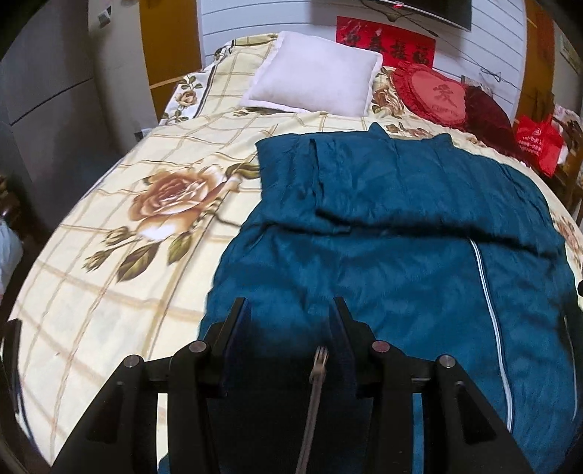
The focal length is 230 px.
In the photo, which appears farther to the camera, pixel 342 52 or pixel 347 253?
pixel 342 52

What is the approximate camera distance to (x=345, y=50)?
0.578 m

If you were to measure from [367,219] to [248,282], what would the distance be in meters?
0.118

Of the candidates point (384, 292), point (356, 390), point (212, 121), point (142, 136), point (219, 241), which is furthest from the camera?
point (142, 136)

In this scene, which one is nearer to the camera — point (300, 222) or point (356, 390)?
point (356, 390)

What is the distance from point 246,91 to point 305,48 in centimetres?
25.3

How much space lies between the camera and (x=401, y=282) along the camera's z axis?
0.177 metres

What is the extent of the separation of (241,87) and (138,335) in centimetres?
77.8

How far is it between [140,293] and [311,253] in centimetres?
18.0

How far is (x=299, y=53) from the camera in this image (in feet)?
1.857

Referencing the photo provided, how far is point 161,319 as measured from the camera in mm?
175

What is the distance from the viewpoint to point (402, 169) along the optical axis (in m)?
0.223

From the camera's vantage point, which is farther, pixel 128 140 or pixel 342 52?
pixel 128 140

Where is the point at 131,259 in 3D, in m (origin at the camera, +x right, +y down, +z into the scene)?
(-0.193, 0.025, 0.228)

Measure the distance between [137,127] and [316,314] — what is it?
1.539 meters

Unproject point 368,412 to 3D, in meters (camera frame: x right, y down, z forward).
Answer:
(0.049, 0.110, 0.108)

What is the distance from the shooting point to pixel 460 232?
20.0 cm

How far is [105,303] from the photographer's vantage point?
0.183 metres

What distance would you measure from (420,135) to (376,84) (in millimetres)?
434

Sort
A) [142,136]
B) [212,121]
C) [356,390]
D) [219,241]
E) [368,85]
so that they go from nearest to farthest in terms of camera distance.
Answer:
[356,390] < [219,241] < [212,121] < [368,85] < [142,136]

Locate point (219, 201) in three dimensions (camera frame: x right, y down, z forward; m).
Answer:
(-0.090, -0.045, 0.276)

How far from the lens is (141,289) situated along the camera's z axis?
0.653 ft

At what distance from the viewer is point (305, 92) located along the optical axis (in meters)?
0.577
